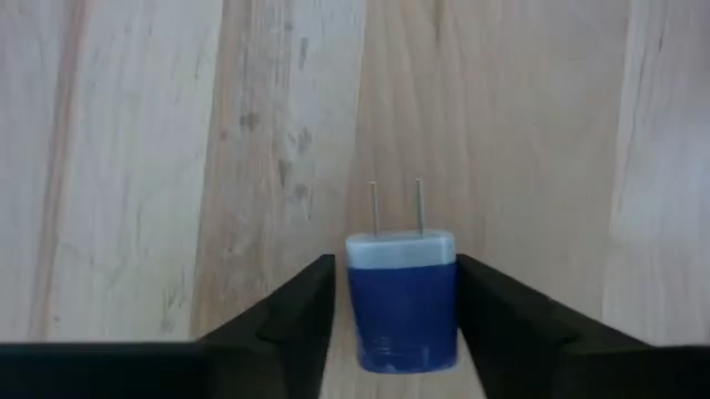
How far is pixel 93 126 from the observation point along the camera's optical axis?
0.111m

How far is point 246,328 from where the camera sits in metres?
0.062

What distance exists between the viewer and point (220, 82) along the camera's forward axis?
114 mm

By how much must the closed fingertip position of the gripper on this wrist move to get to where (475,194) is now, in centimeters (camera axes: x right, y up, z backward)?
(2.9, 2.2, -1.1)

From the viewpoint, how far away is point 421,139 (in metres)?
0.119

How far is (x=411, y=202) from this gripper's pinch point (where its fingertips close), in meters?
0.023

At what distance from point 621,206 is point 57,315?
189 millimetres

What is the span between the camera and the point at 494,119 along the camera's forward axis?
0.121 m

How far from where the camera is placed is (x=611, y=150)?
0.408ft

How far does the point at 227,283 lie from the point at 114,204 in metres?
0.043

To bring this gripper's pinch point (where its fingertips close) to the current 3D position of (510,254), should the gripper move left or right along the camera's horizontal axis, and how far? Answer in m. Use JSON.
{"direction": "right", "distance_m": 0.042}

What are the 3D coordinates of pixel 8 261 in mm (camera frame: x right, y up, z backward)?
(-107, -18, -109)

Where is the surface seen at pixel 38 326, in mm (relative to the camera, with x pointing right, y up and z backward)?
(-99, -38, -110)

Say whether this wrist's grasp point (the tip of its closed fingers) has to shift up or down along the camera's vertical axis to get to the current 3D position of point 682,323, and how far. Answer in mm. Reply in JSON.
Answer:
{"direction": "down", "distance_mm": 24}

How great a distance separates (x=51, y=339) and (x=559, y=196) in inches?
6.72

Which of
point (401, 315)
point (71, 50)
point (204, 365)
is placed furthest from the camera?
point (71, 50)

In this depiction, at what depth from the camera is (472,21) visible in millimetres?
120

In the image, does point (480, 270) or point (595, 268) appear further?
point (595, 268)

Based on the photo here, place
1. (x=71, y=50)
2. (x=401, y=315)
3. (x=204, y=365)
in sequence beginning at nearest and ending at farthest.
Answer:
1. (x=204, y=365)
2. (x=401, y=315)
3. (x=71, y=50)

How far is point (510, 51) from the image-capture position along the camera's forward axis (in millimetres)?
121

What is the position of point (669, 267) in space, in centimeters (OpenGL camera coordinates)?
(11.1, -2.3, -12.6)

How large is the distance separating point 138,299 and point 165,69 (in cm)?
7.3

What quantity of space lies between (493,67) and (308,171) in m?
0.071

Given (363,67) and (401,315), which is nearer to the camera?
(401,315)

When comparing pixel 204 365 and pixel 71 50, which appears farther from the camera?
pixel 71 50

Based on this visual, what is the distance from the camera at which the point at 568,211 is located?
0.123 meters
